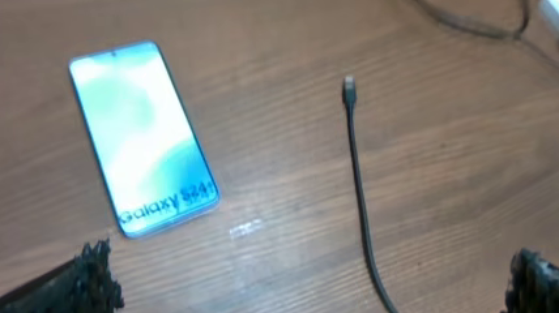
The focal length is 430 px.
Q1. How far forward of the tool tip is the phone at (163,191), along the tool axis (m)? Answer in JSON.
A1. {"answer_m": 0.194}

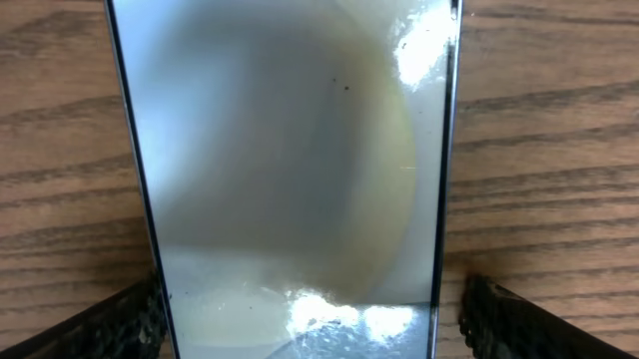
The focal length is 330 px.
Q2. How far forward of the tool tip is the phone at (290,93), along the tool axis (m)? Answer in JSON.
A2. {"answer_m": 0.009}

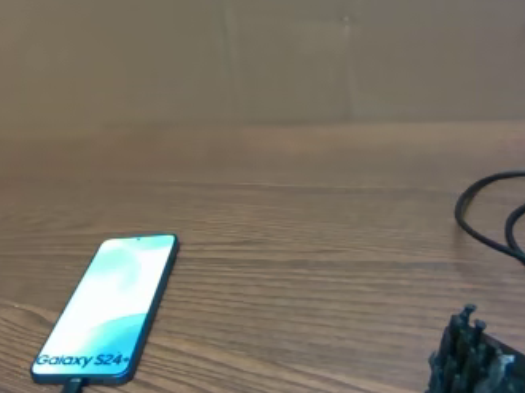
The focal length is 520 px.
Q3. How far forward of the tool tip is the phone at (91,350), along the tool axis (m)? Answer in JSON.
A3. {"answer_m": 0.197}

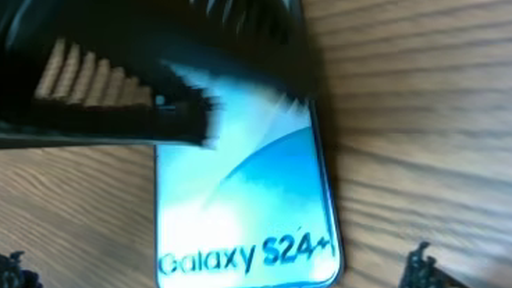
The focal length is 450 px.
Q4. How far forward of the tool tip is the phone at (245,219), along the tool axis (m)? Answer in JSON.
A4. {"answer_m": 0.076}

